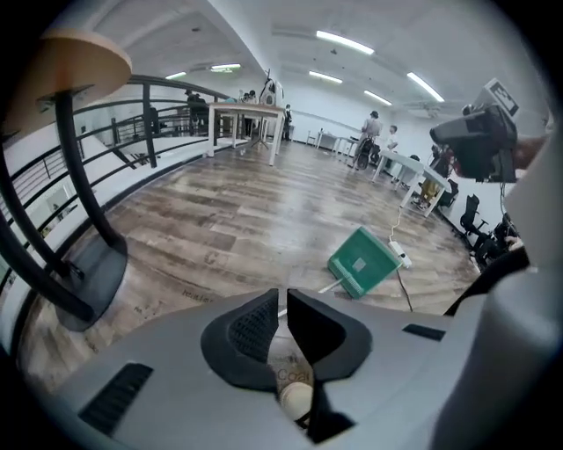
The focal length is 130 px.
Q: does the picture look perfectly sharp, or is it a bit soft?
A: it's a bit soft, and the people in the background are hard to make out clearly.
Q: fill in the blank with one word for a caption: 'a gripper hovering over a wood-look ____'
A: floor
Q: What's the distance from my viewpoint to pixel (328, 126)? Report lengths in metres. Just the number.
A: 5.41
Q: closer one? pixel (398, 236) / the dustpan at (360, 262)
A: dustpan at (360, 262)
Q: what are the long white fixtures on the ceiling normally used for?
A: they're used to light up the room.
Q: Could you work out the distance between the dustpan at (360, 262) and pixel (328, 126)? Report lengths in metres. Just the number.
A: 7.14
